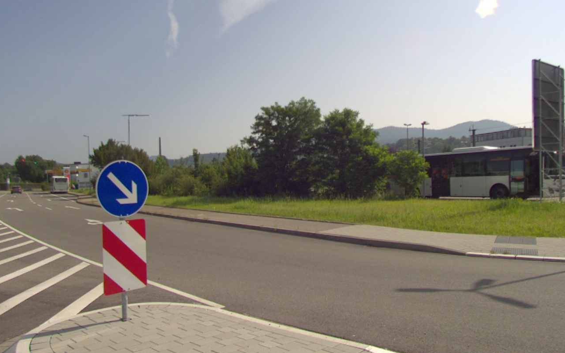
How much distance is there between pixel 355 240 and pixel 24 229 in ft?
42.0

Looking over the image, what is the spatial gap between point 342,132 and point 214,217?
11.8 m

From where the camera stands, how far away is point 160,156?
69741 millimetres

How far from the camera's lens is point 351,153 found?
28.1 m

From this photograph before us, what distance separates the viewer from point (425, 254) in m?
9.65

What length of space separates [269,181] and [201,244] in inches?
751

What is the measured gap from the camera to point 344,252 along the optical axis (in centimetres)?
1017

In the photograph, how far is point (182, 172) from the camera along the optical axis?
43.1 metres

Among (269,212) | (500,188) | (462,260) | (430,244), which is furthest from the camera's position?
(500,188)

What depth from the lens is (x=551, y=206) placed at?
15257 millimetres

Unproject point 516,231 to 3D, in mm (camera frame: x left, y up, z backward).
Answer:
(-6342, -1432, -11887)

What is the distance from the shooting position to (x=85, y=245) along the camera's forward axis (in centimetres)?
1201

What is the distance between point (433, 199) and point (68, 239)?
56.9 feet

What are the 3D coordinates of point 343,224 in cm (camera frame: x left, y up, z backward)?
(-207, -157, -1482)

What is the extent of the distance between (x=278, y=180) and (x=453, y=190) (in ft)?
37.0

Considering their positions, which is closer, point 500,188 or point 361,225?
point 361,225

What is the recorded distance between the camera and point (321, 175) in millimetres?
28776

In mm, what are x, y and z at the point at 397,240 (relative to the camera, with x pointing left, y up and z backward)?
(-2966, -1611, -11301)

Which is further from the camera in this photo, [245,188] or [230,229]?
[245,188]

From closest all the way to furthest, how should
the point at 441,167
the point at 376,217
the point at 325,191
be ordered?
the point at 376,217 → the point at 441,167 → the point at 325,191

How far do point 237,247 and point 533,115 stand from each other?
13628 millimetres

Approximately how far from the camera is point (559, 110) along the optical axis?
17410 millimetres
